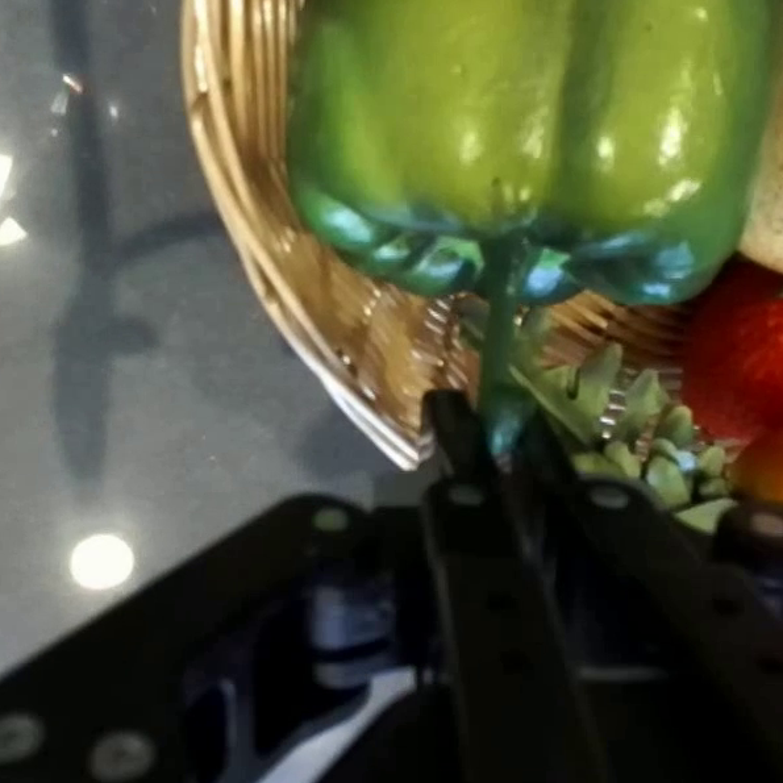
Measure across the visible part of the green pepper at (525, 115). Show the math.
Physical size ≈ 7.1 cm
Edges: (290, 115), (767, 115)
Apparent size = 767 - 290 = 477 px
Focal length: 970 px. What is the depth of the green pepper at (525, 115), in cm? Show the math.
Depth = focal length · physical size / apparent size = 970 · 7.1 / 477 = 14.4 cm
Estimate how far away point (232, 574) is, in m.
0.108
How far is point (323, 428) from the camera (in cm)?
25.3
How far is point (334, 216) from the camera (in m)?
0.156
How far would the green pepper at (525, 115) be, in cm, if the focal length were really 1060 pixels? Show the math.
Depth = focal length · physical size / apparent size = 1060 · 7.1 / 477 = 15.8 cm
